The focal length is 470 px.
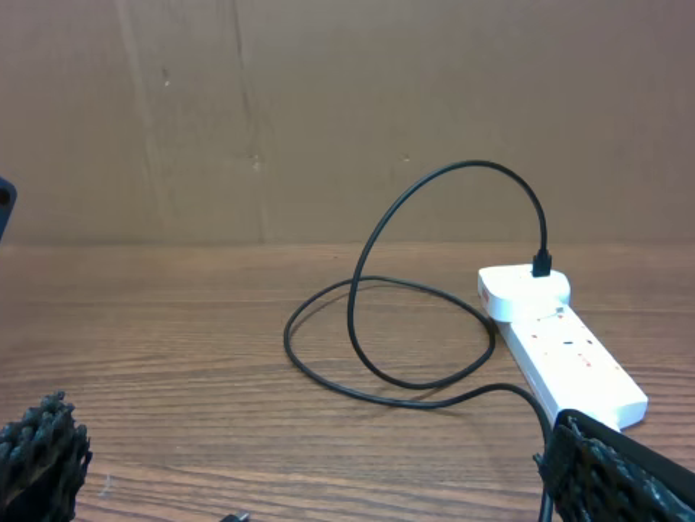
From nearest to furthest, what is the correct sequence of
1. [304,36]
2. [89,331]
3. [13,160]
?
[89,331], [304,36], [13,160]

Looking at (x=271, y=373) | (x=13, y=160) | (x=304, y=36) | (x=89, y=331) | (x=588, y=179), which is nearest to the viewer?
(x=271, y=373)

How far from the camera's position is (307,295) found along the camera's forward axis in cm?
51.3

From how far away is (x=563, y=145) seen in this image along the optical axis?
55.9 cm

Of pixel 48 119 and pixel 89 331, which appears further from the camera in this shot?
pixel 48 119

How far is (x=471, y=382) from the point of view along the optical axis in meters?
0.377

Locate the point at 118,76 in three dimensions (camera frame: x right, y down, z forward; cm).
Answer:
(-28.7, -23.1, 56.9)

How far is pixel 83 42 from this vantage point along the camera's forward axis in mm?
556

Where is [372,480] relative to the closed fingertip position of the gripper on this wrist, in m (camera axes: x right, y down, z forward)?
(0.021, 0.105, 0.205)

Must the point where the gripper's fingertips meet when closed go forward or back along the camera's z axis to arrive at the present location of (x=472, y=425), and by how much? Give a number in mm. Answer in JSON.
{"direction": "forward", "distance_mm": 242}

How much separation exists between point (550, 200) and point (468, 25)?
0.751 feet

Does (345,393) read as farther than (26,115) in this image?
No

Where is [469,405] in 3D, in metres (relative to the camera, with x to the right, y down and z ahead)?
(0.091, 0.108, 0.356)

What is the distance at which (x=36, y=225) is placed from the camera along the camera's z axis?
67.5 cm

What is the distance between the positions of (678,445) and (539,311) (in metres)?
0.127

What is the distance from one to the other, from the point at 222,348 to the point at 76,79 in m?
0.414

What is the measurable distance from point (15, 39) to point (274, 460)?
1.982ft

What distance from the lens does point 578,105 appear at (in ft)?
1.764

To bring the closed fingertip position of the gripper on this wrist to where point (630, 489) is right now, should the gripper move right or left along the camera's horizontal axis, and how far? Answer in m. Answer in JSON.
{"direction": "right", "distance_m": 0.049}

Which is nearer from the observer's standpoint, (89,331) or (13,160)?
(89,331)

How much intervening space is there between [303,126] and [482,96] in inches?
8.37

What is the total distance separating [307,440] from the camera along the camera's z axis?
330mm

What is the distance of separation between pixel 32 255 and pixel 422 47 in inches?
23.46

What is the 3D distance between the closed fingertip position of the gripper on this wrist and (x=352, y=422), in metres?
0.262

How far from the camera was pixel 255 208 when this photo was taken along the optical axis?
2.061 feet

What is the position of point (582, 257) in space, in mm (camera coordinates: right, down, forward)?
(275, -4, 564)

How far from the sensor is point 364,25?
522mm
